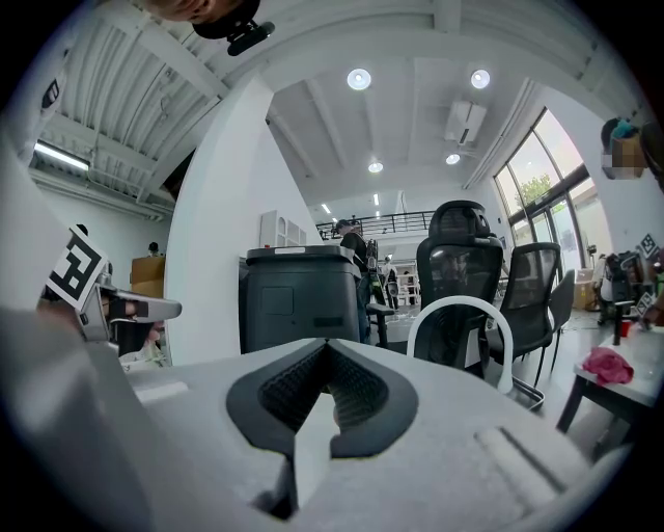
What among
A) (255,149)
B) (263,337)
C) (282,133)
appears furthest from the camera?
(282,133)

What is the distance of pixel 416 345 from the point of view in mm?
570

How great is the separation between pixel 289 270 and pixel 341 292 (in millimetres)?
247

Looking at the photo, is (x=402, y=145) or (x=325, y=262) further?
(x=402, y=145)

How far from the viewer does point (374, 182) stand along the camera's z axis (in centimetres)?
574.2

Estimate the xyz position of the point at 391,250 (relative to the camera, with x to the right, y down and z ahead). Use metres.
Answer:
(2.464, -0.429, 6.089)

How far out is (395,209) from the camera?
6.060 metres

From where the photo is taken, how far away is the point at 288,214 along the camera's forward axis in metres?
2.757

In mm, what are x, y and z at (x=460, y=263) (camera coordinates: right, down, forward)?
(493, 7, 499)

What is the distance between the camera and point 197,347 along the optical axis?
0.408 metres

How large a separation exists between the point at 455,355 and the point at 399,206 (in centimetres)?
651.0

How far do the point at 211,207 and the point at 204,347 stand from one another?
0.528 m

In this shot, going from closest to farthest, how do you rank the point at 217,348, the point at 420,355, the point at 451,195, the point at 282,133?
1. the point at 217,348
2. the point at 420,355
3. the point at 282,133
4. the point at 451,195

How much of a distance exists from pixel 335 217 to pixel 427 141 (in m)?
4.658

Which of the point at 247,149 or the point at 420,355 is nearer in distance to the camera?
the point at 420,355

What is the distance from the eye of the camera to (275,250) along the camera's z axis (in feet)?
2.075

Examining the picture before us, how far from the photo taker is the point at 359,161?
539.7cm

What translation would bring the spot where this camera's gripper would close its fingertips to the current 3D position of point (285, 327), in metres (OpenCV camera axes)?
(-0.187, 0.234, 0.529)

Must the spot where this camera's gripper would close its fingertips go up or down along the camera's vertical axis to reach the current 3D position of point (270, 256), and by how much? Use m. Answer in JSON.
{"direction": "up", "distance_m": 0.076}

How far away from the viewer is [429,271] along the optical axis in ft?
1.673

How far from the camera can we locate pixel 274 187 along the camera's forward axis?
2.406 m

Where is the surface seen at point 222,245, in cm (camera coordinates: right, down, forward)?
(-44.0, -6.4, 56.5)

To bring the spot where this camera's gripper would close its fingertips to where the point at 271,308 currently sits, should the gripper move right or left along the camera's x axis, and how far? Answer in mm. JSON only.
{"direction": "left", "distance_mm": 255}

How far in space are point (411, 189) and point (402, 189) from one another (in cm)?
37.7

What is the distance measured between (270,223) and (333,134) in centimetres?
457.4

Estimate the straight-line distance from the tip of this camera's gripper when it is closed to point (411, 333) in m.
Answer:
0.290
